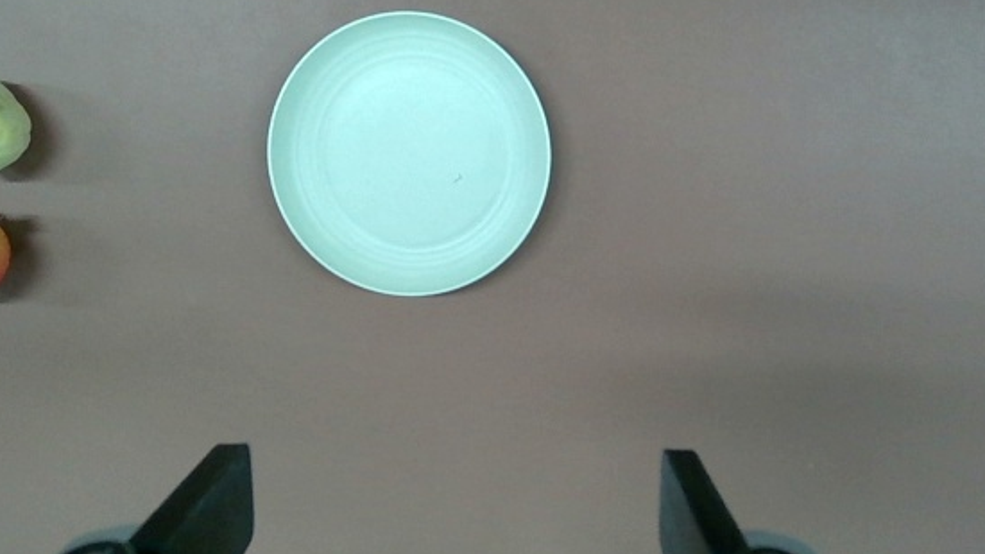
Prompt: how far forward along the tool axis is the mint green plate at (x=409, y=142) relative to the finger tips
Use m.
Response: 0.421 m

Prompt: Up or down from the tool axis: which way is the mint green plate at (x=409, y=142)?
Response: up

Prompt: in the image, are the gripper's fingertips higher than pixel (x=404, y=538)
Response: yes

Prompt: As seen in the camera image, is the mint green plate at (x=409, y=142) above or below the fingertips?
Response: above

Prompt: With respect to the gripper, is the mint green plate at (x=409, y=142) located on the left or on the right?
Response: left

